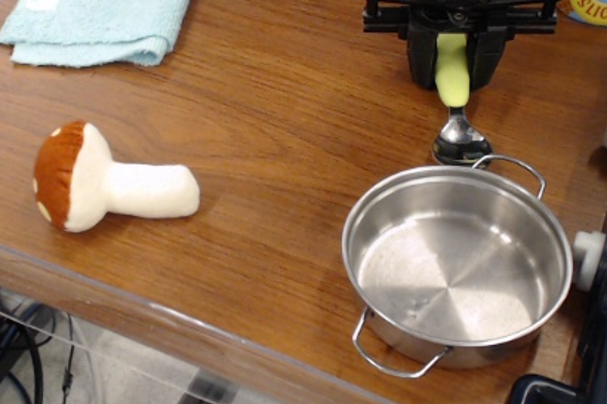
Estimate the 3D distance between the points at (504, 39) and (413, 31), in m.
0.048
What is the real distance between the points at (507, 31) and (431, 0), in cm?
4.4
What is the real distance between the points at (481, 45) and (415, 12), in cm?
4.2
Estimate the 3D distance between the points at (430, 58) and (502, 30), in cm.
4.2
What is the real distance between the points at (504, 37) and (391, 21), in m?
0.059
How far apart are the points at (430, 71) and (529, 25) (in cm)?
5.8
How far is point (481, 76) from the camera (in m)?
0.498
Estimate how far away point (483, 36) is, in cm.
47.5
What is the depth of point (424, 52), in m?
0.484
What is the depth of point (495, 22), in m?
0.468
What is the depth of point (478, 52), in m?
0.495
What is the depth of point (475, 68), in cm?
50.8
